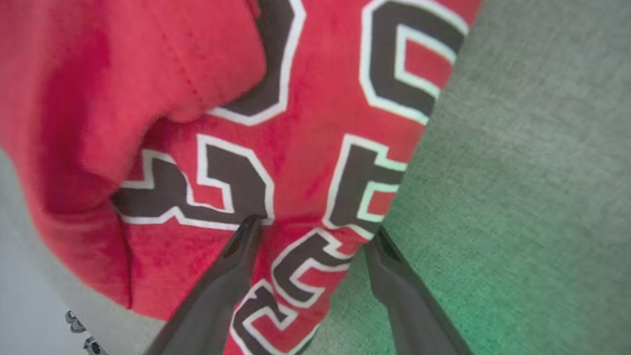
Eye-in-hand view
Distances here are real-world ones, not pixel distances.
**Let me check the distance from pixel (532, 197) to pixel (593, 119). Reply in plain English.**
2.6 cm

**Let me know the depth of pixel (572, 167). Reply in plain English.**
It's about 7.0 cm away.

**What is the depth value of pixel (513, 23)? Reply in plain English.**
Pixel (513, 23) sits about 7.3 cm away.

